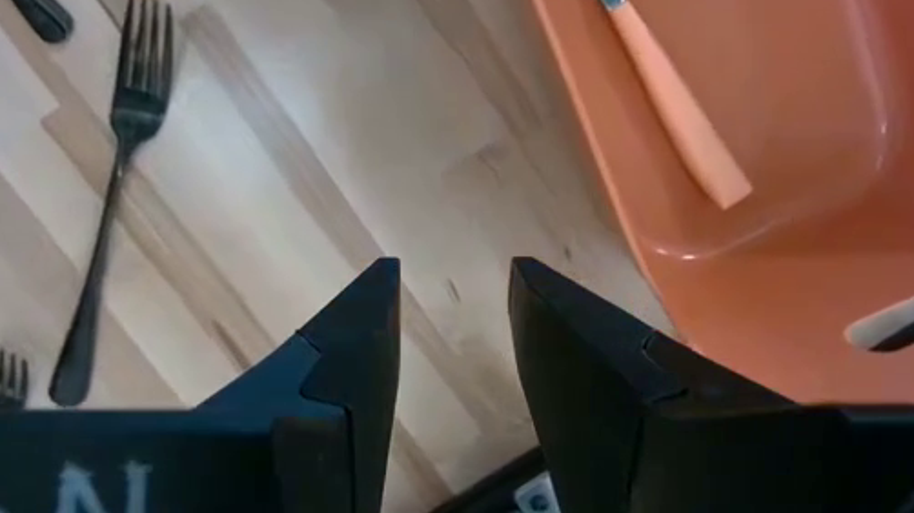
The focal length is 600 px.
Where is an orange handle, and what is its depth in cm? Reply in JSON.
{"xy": [709, 160], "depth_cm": 28.3}
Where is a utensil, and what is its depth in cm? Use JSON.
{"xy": [146, 39], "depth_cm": 27.5}
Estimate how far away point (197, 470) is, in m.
0.034
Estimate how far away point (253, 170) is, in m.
0.287
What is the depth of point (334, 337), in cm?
7.3
